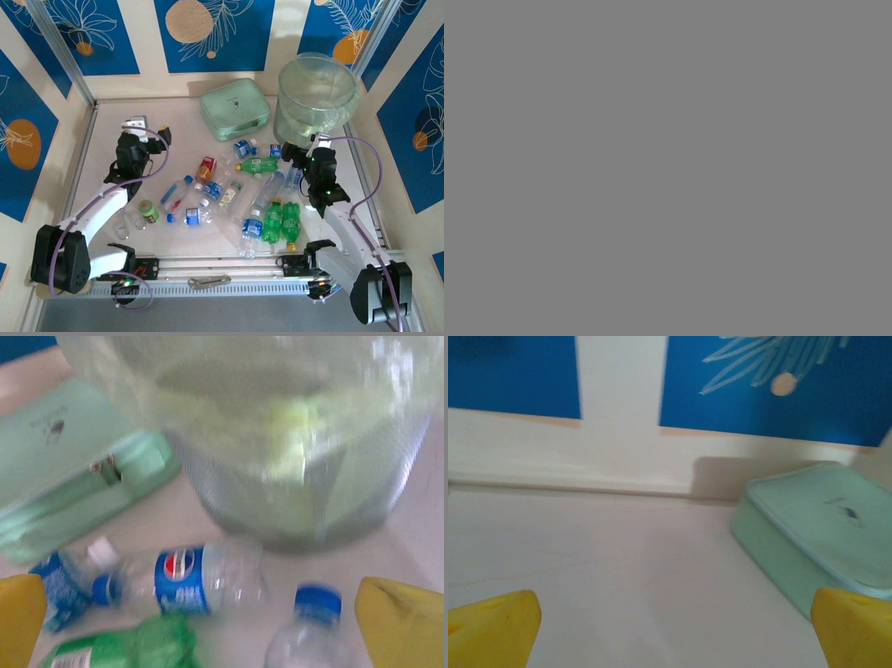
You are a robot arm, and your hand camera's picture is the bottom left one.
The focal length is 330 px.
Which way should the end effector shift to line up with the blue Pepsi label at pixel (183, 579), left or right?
Left for the blue Pepsi label at pixel (183, 579).
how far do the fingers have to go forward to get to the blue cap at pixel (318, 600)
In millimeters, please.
98 millimeters.
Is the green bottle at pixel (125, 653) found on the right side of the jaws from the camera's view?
No.
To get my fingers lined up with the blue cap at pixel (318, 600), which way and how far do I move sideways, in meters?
That's 0.085 meters to the right.
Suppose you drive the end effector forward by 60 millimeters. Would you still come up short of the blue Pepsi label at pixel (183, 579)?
Yes.
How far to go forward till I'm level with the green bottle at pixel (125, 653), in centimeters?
About 7.5 centimeters, forward only.
